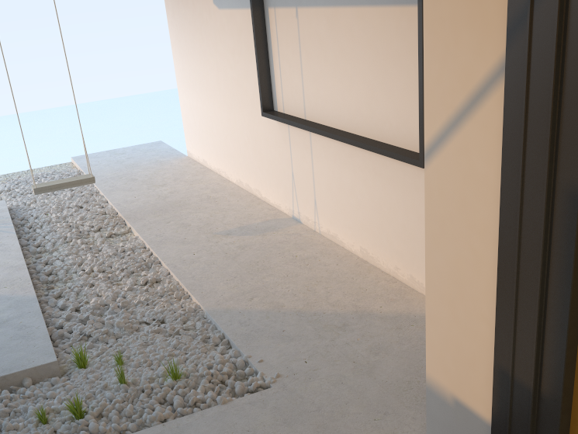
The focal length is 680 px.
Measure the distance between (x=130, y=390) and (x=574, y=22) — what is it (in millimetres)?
2351

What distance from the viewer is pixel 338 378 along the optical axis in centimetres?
300

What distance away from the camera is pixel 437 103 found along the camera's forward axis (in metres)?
1.93

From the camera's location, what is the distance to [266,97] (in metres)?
4.95

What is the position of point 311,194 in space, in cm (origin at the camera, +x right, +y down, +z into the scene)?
(15, -15, 477)

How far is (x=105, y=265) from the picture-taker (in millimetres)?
4655

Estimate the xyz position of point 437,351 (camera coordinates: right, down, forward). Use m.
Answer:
(0.48, 0.43, 2.19)

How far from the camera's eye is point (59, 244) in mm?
5196

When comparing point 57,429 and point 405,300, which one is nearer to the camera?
point 57,429

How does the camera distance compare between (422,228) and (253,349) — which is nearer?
(253,349)

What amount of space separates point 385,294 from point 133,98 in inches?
558

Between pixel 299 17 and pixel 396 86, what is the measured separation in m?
1.10

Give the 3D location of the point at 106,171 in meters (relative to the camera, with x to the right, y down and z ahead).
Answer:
(-1.88, -0.46, 7.08)

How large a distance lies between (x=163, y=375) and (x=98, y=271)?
1617mm

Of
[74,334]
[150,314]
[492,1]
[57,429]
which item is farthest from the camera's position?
[150,314]

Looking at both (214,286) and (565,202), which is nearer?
(565,202)

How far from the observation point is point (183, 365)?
10.5 ft

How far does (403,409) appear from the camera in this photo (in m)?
2.74

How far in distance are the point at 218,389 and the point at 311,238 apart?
6.21 feet

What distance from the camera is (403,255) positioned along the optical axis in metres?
3.84

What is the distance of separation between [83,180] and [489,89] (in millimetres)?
4103

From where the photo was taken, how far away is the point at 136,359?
3354mm

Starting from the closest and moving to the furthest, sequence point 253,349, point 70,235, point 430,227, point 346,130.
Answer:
point 430,227 → point 253,349 → point 346,130 → point 70,235
